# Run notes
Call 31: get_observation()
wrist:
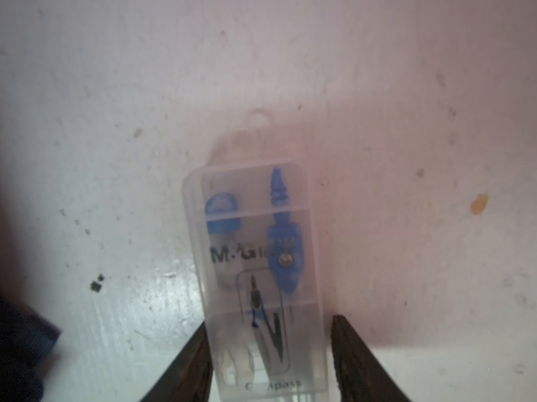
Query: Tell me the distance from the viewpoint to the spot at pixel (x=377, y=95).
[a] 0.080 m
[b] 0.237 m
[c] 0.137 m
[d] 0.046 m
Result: a
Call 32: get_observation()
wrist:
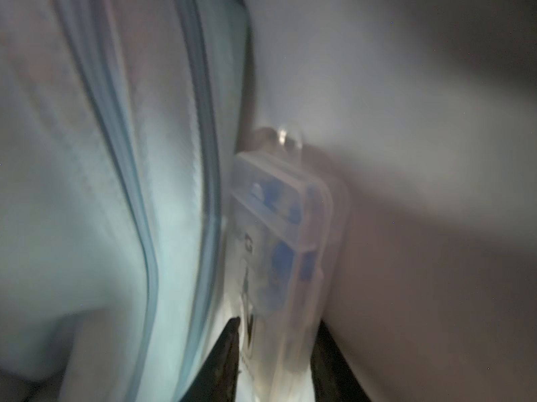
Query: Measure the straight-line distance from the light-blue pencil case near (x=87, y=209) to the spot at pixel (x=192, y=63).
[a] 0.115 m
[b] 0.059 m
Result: b
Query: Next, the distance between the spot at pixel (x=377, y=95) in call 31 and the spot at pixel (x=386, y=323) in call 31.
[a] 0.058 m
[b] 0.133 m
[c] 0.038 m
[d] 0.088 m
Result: d
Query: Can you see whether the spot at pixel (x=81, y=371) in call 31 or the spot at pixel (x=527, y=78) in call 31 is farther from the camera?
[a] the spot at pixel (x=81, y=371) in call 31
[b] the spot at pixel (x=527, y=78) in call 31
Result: a
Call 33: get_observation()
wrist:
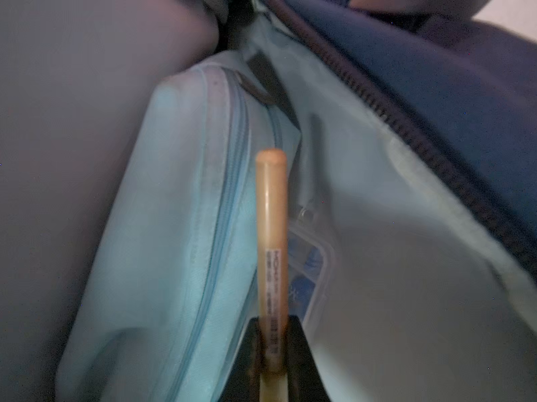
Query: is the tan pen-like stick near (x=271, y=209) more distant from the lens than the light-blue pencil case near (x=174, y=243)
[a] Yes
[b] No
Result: b
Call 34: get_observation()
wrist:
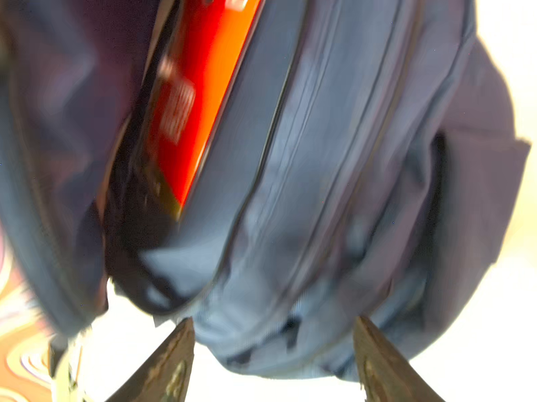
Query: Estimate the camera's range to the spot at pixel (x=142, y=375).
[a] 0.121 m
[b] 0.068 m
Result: b
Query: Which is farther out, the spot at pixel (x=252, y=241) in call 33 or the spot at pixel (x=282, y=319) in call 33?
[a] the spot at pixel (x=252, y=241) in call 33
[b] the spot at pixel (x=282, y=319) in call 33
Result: a
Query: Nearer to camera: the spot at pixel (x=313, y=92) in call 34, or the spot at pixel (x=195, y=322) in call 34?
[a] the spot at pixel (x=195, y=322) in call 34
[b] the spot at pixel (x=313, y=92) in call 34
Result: b
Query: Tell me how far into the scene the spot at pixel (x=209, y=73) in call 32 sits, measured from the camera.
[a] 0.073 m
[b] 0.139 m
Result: a
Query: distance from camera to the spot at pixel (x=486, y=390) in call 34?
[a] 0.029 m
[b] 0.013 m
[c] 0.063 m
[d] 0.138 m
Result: d
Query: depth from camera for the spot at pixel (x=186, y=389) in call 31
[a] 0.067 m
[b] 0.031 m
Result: a
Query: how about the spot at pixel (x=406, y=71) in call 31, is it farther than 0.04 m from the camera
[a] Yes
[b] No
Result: a
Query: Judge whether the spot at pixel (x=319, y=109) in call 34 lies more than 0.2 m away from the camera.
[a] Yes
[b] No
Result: b
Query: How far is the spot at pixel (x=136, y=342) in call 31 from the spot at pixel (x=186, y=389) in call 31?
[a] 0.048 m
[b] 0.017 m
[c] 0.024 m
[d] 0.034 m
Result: a
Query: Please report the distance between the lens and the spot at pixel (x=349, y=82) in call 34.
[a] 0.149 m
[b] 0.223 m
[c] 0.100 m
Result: c
